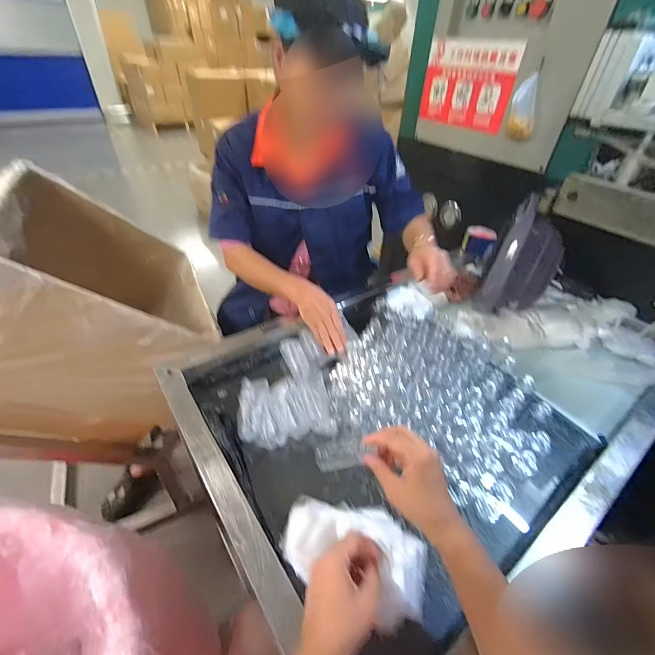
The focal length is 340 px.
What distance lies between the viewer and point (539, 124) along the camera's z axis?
87.6 centimetres

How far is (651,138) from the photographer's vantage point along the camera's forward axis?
0.580 meters

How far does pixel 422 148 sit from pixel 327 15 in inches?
27.69

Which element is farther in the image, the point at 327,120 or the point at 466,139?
the point at 466,139

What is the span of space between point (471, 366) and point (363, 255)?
490 mm

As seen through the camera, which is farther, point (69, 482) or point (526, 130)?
point (69, 482)

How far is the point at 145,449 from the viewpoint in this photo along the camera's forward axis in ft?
3.043

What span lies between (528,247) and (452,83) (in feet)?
2.068

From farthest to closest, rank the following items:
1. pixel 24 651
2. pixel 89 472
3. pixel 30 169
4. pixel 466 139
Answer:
1. pixel 89 472
2. pixel 466 139
3. pixel 30 169
4. pixel 24 651

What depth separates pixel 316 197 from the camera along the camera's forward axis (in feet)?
2.528

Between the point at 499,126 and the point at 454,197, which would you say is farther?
the point at 454,197

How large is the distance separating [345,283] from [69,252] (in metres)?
0.802

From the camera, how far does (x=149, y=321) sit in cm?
70.1

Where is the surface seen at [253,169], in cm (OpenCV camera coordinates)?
(-16.8, -36.1, 76.8)

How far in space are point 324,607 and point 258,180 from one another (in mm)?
775

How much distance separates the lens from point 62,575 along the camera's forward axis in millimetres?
467

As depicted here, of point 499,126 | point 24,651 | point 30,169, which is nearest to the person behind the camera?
point 24,651

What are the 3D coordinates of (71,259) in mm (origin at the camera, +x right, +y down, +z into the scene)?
(-745, -198, 979)

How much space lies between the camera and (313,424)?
57.8 centimetres

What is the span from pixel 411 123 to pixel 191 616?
4.657ft

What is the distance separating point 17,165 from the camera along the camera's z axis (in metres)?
0.825

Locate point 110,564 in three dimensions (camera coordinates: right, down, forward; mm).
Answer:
(-300, 327, 466)

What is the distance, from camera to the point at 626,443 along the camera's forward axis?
1.765 feet
